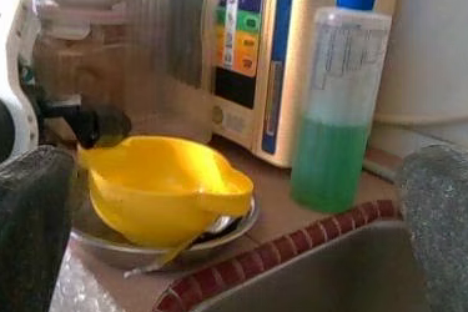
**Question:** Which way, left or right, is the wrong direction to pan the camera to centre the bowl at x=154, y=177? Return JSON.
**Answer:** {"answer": "right"}

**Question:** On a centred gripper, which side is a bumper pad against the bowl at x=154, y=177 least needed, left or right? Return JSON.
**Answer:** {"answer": "right"}

